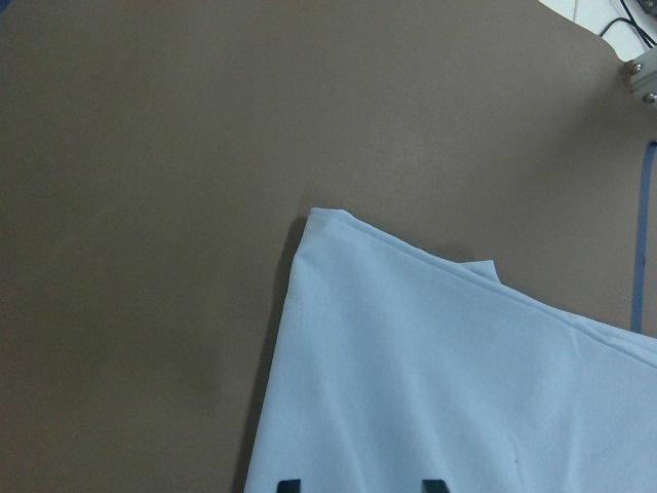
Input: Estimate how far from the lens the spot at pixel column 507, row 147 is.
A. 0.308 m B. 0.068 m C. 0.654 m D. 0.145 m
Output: A
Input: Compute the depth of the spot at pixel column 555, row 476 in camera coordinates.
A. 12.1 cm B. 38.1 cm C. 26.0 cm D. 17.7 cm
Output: C
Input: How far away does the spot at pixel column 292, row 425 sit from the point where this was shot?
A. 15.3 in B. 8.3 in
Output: B
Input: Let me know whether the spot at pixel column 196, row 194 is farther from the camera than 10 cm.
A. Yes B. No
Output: A
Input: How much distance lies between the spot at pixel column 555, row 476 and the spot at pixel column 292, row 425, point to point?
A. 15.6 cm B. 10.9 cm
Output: A
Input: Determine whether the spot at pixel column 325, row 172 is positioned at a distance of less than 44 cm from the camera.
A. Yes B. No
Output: A
